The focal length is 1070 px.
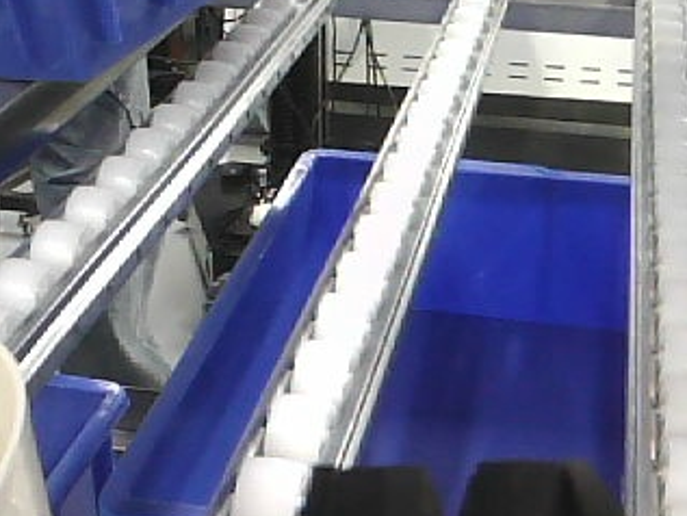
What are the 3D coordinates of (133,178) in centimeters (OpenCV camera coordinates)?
(-11.1, -4.2, 58.2)

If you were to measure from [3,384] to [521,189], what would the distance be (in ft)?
2.841

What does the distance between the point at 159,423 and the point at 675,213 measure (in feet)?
1.434

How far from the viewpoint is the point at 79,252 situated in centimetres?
51.6

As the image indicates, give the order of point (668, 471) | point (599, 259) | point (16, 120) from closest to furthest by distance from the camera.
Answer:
point (668, 471) < point (16, 120) < point (599, 259)

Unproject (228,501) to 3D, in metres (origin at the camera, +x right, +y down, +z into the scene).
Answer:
(-0.039, 0.084, 0.372)

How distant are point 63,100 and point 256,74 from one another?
0.453 feet

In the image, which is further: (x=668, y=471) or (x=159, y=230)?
(x=159, y=230)

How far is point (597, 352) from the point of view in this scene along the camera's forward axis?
110.6 centimetres

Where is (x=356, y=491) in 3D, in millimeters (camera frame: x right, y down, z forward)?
(1, 23, 104)

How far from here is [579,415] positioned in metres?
1.034

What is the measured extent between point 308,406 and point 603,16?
0.682 meters

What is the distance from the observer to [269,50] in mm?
776

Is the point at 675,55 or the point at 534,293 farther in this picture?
the point at 534,293

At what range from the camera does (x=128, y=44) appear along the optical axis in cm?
59.3

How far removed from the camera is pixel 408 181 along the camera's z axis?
57.0 centimetres

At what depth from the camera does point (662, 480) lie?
1.212 ft

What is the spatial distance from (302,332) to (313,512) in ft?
1.150

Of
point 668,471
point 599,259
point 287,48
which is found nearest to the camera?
point 668,471

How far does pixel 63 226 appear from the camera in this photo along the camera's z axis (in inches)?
20.81

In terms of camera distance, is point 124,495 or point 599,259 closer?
point 124,495

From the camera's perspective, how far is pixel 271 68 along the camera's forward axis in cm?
77.4

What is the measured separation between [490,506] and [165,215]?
1.647 feet
